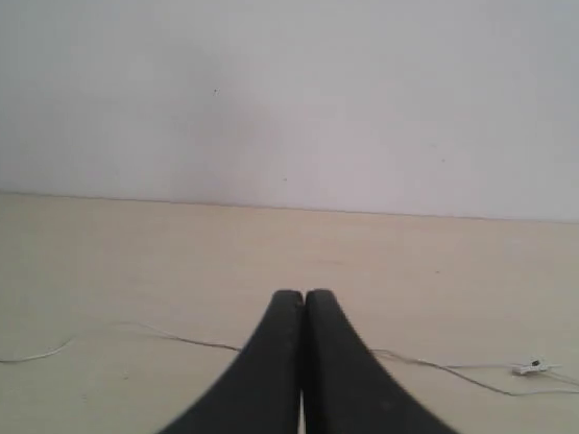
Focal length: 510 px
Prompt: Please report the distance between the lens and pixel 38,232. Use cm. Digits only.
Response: 67.2

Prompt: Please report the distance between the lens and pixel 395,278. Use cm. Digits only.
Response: 55.8

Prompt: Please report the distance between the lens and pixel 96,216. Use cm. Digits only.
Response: 71.1

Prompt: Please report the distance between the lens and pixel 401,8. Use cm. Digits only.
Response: 58.9

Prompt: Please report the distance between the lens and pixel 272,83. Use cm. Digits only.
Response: 65.6

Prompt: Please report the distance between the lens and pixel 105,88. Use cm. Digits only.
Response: 69.8

